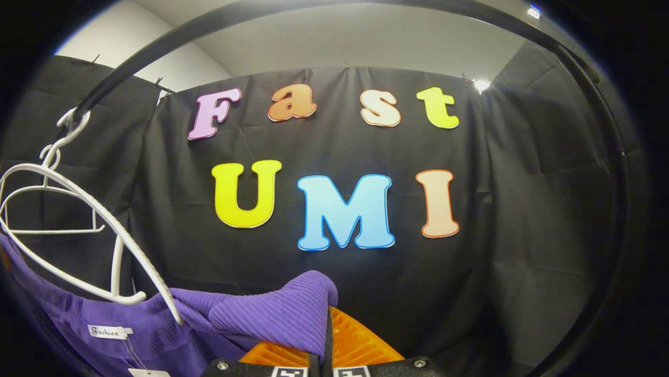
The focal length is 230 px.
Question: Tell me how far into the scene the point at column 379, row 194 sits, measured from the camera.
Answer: 32.7 in.

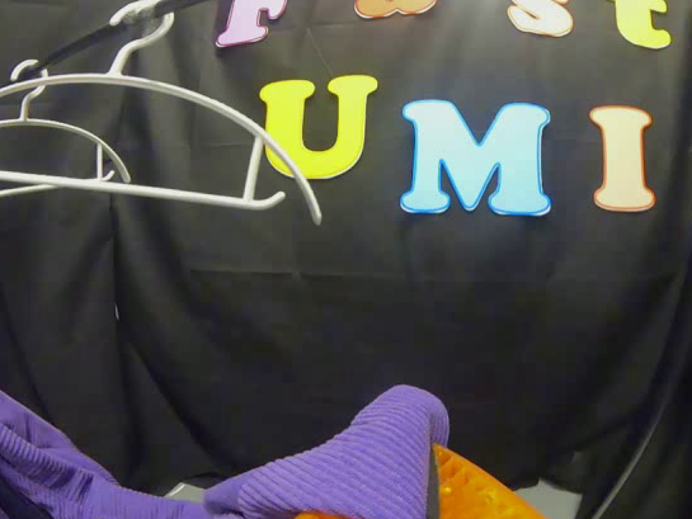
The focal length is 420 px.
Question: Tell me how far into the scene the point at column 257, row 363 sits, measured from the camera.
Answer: 43.0 in.

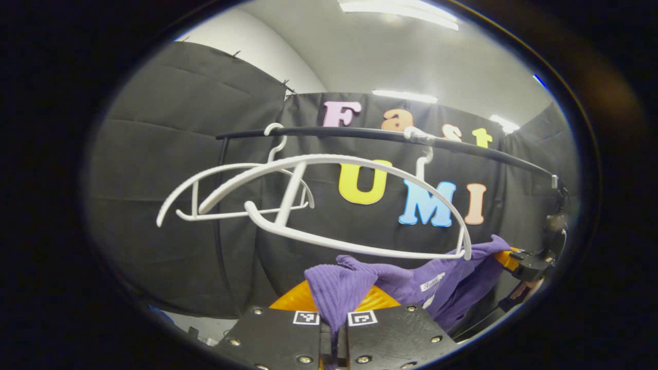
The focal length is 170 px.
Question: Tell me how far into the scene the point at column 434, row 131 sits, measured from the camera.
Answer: 34.5 in.

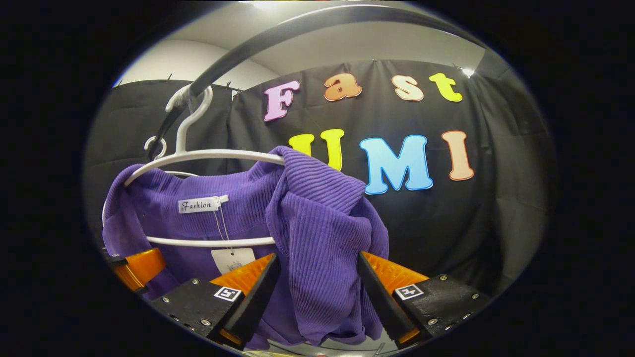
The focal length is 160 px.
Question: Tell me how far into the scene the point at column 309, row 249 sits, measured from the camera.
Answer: 4.4 in.

